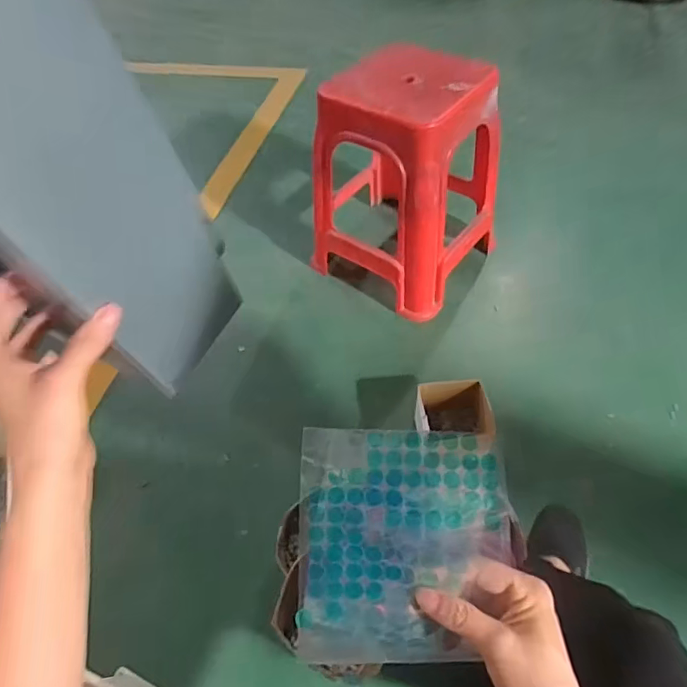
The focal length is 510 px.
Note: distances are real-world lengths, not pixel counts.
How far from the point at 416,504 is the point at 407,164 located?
793 mm

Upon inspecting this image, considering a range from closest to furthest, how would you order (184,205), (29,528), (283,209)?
1. (29,528)
2. (184,205)
3. (283,209)

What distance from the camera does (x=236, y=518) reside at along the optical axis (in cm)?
89.8

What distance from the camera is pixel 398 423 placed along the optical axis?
105.9cm

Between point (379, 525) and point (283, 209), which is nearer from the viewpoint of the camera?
point (379, 525)

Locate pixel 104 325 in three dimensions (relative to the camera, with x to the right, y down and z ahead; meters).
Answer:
(-0.156, -0.012, 0.330)

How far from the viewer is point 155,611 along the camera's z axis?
2.611ft

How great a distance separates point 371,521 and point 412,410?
73.1 centimetres

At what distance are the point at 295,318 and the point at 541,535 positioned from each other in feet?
2.59

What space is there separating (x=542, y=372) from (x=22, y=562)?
1265mm

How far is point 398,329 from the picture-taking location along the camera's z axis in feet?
4.13

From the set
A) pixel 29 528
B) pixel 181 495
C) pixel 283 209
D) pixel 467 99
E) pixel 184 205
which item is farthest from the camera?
pixel 283 209

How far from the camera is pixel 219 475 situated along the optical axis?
2.995ft

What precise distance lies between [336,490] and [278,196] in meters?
1.35

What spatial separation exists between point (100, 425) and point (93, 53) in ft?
2.92

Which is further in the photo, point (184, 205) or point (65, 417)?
point (184, 205)

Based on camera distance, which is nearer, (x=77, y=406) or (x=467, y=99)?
(x=77, y=406)

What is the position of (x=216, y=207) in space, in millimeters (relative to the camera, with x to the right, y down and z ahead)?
(-385, -413, 1541)

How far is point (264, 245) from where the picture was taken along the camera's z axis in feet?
4.41

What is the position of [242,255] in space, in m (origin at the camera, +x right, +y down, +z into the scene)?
(-0.267, -0.233, 1.345)

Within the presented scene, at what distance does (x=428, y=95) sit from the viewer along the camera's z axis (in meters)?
1.02

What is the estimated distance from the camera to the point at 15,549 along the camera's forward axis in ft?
0.94

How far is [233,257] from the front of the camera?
1.34 meters
